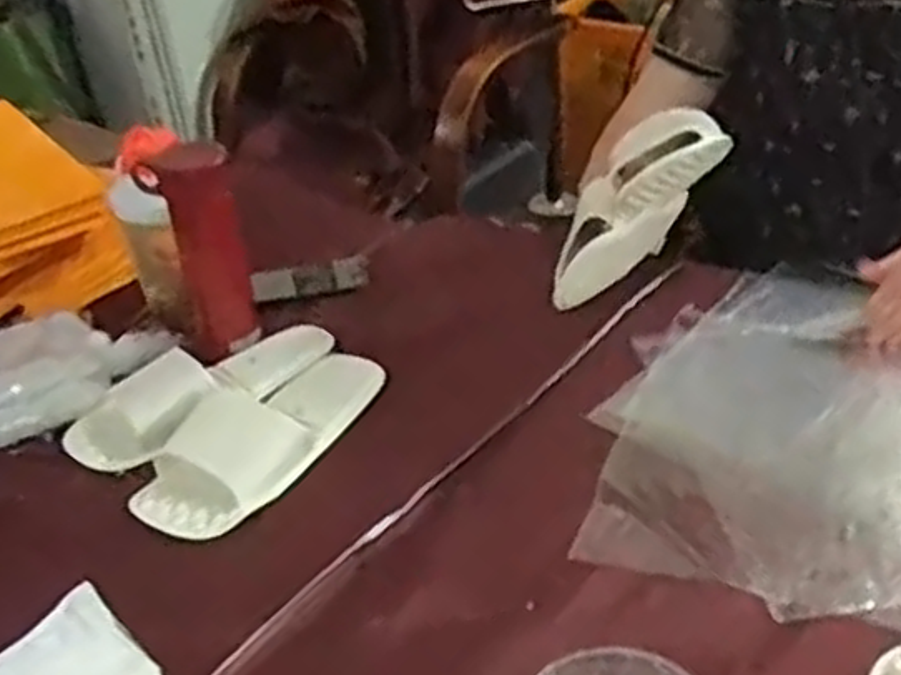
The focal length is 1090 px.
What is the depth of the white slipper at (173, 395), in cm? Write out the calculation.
Edge pixels: (69, 456), (311, 325)
True size across the view ≈ 26.3 cm
Apparent size = √((311 - 69)² + (456 - 325)²) = 275 px
Distance from the camera = focal length × true size / apparent size = 1090 × 26.3 / 275 = 104.2 cm
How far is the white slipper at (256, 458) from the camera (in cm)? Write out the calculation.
Edge pixels: (161, 533), (342, 353)
True size across the view ≈ 22.7 cm
Apparent size = √((342 - 161)² + (533 - 353)²) = 255 px
Distance from the camera = focal length × true size / apparent size = 1090 × 22.7 / 255 = 97.0 cm
